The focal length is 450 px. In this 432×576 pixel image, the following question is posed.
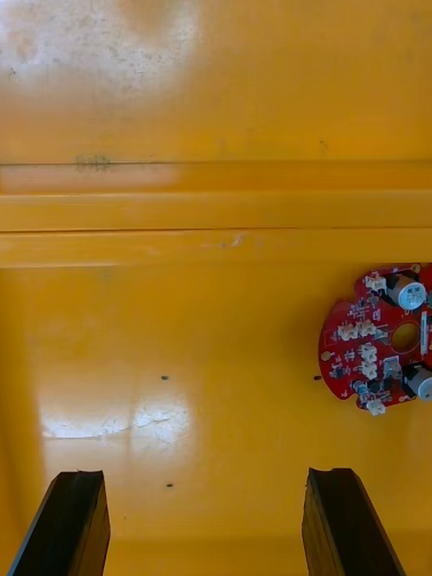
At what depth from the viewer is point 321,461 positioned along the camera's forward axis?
1.006ft

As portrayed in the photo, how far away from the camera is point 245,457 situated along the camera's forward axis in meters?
0.303

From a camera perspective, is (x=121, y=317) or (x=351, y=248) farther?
(x=121, y=317)

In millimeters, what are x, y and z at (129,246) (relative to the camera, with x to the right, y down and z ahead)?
(-35, -17, 181)

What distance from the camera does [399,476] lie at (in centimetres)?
31.4

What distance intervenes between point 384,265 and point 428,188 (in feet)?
0.254

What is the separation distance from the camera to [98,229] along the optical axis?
0.585ft

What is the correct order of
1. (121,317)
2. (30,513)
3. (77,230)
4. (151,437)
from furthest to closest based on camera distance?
(30,513) > (151,437) > (121,317) > (77,230)

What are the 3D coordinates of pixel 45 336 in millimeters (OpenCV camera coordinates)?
(-102, 29, 267)

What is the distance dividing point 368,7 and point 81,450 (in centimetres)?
30.4

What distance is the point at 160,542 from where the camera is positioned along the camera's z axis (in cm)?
33.0

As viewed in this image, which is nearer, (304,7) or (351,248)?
(351,248)

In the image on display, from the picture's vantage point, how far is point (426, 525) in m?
0.333

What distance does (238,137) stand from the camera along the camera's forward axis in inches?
9.03

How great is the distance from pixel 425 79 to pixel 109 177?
0.165 metres

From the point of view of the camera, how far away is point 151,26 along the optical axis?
0.687 feet

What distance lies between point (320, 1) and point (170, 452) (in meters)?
0.273

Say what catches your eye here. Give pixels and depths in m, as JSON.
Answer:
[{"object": "circuit board", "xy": [396, 335], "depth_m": 0.268}]
